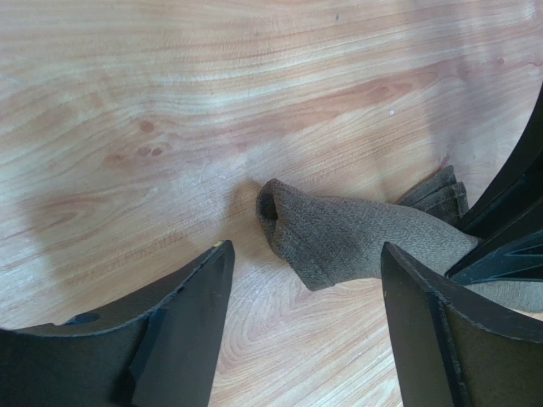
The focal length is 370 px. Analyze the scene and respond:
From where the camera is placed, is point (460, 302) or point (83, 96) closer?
point (460, 302)

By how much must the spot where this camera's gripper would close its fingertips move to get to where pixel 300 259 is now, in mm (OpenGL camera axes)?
(-1, -6, -25)

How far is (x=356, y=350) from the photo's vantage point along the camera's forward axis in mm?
219

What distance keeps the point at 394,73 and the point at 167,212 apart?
0.532 feet

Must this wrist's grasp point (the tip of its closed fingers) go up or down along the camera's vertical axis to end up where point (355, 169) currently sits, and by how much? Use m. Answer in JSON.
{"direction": "up", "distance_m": 0.041}

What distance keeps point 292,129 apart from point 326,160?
27mm

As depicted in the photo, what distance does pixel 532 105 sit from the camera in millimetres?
302

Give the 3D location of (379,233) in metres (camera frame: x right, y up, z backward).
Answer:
(0.054, -0.015, -0.178)

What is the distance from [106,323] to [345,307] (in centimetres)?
16.4

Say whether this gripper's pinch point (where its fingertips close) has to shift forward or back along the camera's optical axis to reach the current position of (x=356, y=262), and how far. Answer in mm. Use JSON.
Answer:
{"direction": "forward", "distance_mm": 27}

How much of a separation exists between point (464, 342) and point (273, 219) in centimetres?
12.7

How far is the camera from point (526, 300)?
0.761 feet

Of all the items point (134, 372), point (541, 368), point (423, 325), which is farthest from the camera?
point (423, 325)

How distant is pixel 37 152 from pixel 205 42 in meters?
0.084

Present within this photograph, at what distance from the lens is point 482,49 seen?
267 millimetres

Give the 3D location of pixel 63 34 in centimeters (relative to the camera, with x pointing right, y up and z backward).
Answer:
(-7.9, 6.5, -14.9)

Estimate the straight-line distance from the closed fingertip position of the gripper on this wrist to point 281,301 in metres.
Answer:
0.057

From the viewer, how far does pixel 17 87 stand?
0.144 meters

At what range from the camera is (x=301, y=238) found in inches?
6.77

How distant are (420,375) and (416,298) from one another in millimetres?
20

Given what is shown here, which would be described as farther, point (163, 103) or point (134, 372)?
point (163, 103)

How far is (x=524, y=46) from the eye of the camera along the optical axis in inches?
11.52

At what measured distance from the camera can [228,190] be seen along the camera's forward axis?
180 mm

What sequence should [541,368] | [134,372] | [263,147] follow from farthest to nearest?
[263,147] > [134,372] > [541,368]

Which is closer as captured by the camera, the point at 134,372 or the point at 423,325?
the point at 134,372

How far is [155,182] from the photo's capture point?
166mm

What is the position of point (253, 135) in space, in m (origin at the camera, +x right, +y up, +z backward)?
(-0.008, 0.034, -0.185)
